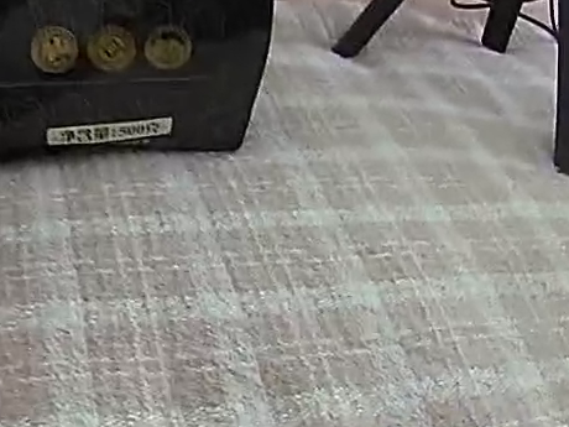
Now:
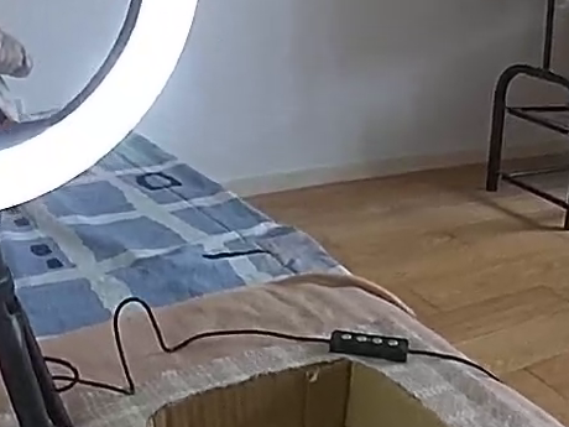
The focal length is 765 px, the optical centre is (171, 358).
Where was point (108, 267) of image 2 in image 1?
out of view
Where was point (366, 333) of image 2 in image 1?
out of view
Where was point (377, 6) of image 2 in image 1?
out of view
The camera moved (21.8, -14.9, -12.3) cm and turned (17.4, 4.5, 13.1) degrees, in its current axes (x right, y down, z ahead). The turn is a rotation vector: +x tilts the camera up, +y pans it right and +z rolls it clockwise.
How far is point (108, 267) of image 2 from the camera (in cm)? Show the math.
In image 1: out of view, so can't triangulate
Depth by eye ≈ 88.3 cm
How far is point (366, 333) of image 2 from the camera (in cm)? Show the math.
In image 1: out of view, so can't triangulate
Depth by eye ≈ 66.6 cm
